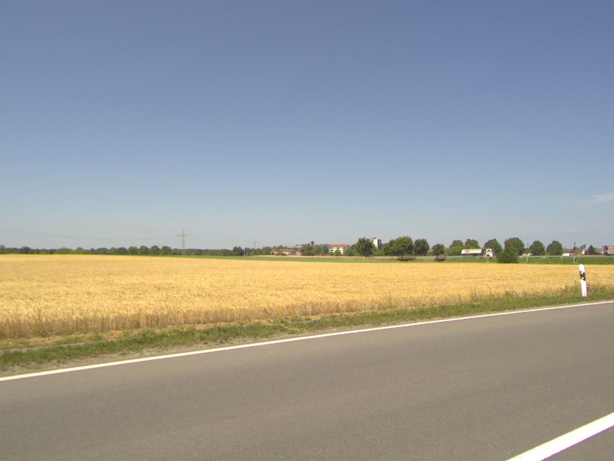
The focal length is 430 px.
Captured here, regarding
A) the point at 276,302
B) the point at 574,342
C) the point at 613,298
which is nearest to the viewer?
the point at 574,342

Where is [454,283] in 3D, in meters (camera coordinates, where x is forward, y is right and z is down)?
(23.45, 7.85, 2.70)

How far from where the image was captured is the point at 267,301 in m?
15.6

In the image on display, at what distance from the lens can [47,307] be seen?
11708mm

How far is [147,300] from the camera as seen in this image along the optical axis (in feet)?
44.0

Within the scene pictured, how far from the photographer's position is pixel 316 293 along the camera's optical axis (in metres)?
17.2

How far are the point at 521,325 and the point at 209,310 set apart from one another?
9.54m

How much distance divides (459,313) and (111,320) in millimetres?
9637

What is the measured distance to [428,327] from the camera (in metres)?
7.57

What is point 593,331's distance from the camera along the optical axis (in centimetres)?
745

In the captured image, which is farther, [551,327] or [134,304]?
[134,304]

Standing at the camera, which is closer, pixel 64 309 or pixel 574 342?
pixel 574 342

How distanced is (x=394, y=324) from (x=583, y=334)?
3012 millimetres

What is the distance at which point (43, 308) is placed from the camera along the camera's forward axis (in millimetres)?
11674

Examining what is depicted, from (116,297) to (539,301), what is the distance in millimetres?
12172

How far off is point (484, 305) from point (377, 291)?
820 cm

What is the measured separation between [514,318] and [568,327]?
0.99m

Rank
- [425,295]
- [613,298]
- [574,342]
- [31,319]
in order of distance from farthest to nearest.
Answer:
[425,295] > [613,298] > [31,319] > [574,342]

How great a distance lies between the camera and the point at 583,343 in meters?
6.51

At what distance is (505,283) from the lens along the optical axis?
24059mm

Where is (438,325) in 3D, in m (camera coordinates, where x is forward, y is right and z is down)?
(7.87, 2.36, 1.65)

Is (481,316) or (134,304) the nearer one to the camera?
(481,316)

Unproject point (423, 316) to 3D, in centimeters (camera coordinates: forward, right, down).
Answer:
(854, 227, 163)
